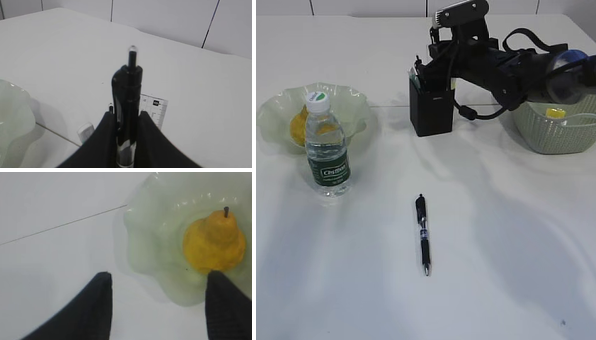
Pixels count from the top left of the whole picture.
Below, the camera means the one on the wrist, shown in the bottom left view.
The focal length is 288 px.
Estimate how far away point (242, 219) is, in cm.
40.3
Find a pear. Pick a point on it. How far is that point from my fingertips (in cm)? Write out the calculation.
Where the fingertips would meet: pixel (158, 292), depth ≈ 12.0 cm
Pear: pixel (213, 243), depth ≈ 32.3 cm
Forward = object depth − fingertip depth = 32.3 − 12.0 = 20.3 cm
Right of the fingertips ≈ 6.6 cm
Down from the fingertips ≈ -0.1 cm
Straight-line distance = √(forward² + right² + down²) = √(20.3² + 6.6² + (-0.1)²) = 21.3 cm
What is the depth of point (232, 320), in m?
0.085
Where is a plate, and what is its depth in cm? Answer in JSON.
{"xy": [159, 202], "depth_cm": 41.6}
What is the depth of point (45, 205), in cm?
49.9
